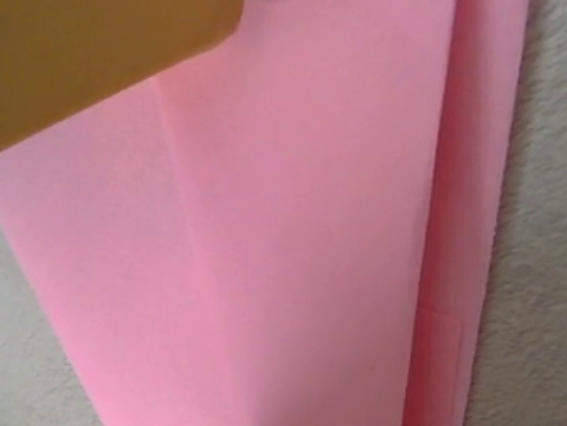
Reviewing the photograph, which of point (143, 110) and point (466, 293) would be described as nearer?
point (466, 293)

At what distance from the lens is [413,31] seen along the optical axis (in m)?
0.072

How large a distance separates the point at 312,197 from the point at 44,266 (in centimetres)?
7.4

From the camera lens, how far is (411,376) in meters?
0.080

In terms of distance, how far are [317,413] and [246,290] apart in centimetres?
1.8

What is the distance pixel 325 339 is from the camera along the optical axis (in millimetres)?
80

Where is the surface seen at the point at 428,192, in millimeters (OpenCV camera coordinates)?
(16, -2, 74)

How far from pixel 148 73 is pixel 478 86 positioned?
0.034m

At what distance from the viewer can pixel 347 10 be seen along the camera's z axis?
0.074 m

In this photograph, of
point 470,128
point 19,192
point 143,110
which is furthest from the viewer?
point 19,192

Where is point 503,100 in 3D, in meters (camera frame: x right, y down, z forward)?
(0.022, -0.011, 0.069)

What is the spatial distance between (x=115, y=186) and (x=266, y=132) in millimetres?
34

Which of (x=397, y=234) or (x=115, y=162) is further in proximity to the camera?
(x=115, y=162)

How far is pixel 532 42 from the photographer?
0.066 meters

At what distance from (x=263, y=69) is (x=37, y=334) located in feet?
0.290

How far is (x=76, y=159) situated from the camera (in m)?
0.113

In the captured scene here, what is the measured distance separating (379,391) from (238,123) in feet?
0.121

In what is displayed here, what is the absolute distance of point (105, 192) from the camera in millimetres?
103

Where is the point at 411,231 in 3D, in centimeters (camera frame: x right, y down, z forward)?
(1.4, 0.2, 7.5)

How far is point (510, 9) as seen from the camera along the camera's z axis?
67 mm

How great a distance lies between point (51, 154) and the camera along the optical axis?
11.9 cm

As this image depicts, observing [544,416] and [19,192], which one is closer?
[544,416]

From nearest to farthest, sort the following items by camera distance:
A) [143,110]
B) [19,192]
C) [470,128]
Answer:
1. [470,128]
2. [143,110]
3. [19,192]
